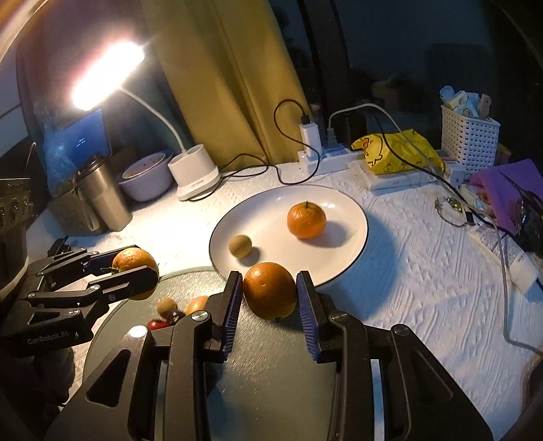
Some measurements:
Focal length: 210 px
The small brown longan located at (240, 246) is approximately 2.6 cm in width.
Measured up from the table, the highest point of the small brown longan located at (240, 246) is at 3.1 cm.
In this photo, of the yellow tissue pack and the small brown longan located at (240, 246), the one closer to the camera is the small brown longan.
